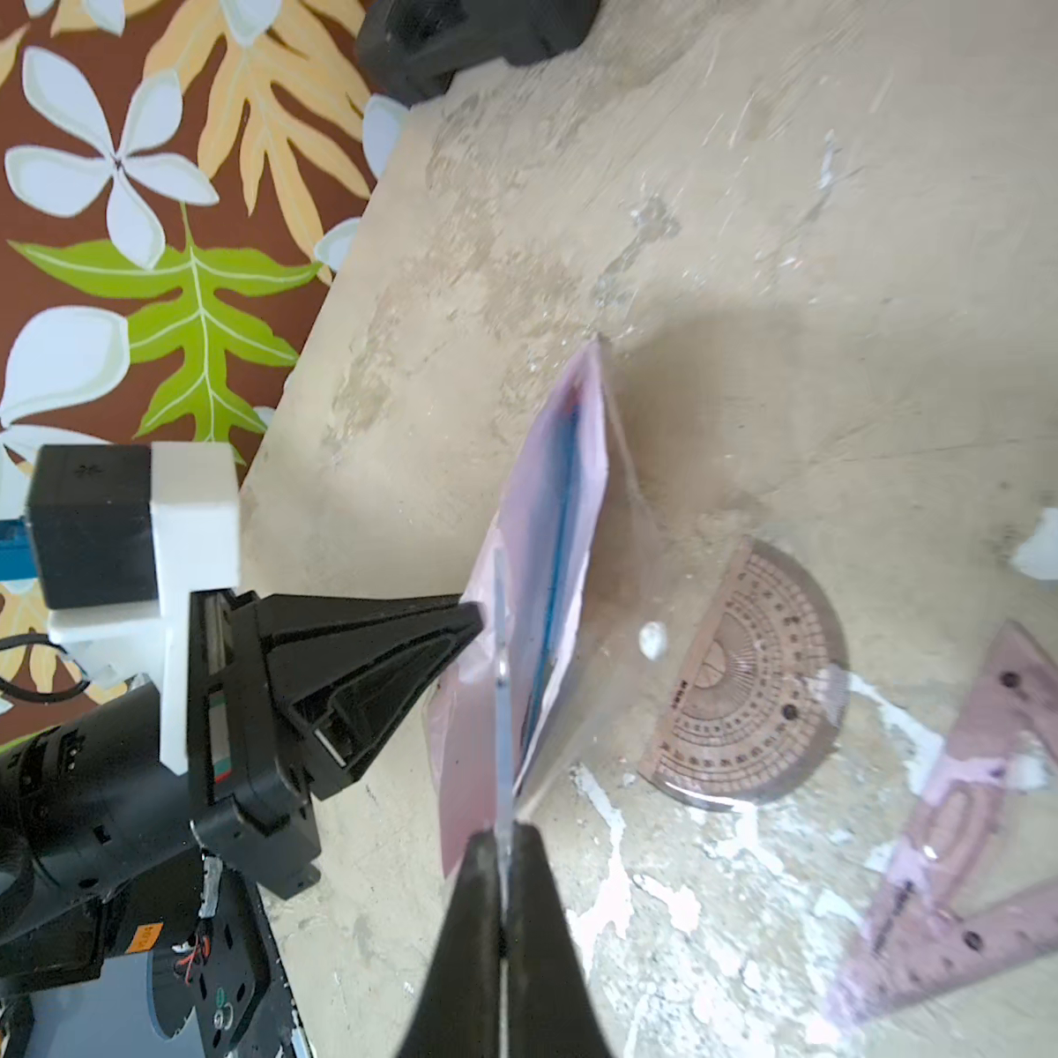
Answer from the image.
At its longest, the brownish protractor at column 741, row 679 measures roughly 8.6 centimeters.
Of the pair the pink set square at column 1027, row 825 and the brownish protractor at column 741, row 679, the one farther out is the brownish protractor.
